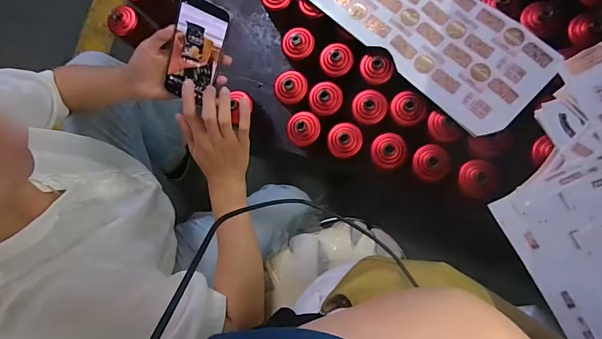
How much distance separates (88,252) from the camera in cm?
51.5

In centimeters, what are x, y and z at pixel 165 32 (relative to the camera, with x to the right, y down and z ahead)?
(-20.1, -20.2, 54.4)

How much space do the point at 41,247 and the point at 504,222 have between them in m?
0.681

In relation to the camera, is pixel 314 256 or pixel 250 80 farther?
pixel 250 80

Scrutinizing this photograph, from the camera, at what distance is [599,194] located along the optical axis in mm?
545

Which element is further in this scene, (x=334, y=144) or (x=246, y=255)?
(x=334, y=144)

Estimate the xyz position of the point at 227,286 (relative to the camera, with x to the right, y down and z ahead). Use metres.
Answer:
(-0.107, 0.171, 0.542)

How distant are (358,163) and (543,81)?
0.465m

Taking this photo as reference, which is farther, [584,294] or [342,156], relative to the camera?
[342,156]

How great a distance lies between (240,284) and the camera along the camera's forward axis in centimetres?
55.2

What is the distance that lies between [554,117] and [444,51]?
0.272m

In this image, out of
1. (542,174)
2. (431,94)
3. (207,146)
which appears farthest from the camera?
(431,94)

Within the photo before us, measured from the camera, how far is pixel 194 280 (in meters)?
0.527

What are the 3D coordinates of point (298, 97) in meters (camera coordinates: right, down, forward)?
(-0.006, -0.171, 0.863)

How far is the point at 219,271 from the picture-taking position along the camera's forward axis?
1.832 ft

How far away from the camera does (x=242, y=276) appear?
0.555 meters

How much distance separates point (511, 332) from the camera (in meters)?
0.270

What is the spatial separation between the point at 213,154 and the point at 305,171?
52.0cm

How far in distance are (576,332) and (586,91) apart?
0.378 metres

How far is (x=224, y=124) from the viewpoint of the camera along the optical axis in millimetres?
506

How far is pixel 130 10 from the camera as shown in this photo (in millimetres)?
980

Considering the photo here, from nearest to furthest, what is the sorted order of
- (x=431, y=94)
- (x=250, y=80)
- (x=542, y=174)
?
(x=542, y=174)
(x=431, y=94)
(x=250, y=80)

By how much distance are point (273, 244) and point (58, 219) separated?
32.0 centimetres
